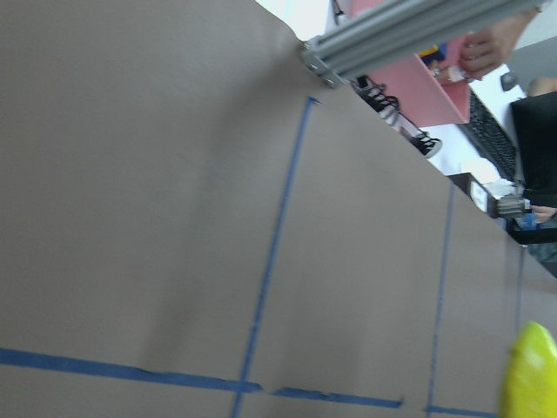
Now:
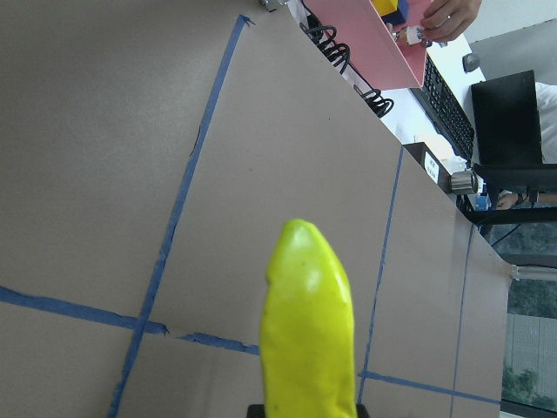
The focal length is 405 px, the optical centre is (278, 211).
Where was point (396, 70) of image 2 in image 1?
[441, 110]
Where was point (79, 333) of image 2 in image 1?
[196, 400]
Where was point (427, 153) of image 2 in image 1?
[473, 183]
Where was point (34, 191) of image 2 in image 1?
[159, 282]
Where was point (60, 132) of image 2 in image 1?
[175, 229]
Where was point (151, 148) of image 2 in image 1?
[243, 229]
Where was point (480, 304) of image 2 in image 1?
hidden
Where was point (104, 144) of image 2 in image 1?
[207, 232]
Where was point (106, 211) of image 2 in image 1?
[212, 290]
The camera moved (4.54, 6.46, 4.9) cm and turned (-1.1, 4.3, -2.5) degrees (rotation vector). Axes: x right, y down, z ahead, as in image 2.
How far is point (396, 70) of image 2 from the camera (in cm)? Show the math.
Match in image 1: (441, 110)
Lens distortion: small
Without the rotation = (441, 110) rotated by (1.1, -4.3, 2.5) degrees = (412, 111)
Disparity in y = 111 - 70 = 41 px
Pixels from centre = 111 - 211 = -100 px
Depth = (focal length * move down - pixels from centre * move ahead) / disparity = (405 * 6.46 - (-100) * 4.9) / 41 = (2616.3 - (-490)) / 41 = 3106.3 / 41 = 75.8 cm
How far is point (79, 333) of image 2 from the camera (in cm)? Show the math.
Match in image 1: (196, 400)
Lens distortion: small
Without the rotation = (196, 400) rotated by (1.1, -4.3, 2.5) degrees = (157, 390)
Disparity in x = 157 - 79 = 78 px
Pixels from centre = 157 - 278 = -121 px
Depth = (focal length * move right - pixels from centre * move ahead) / disparity = (405 * 4.54 - (-121) * 4.9) / 78 = (1838.7 - (-592.9)) / 78 = 2431.6 / 78 = 31.2 cm
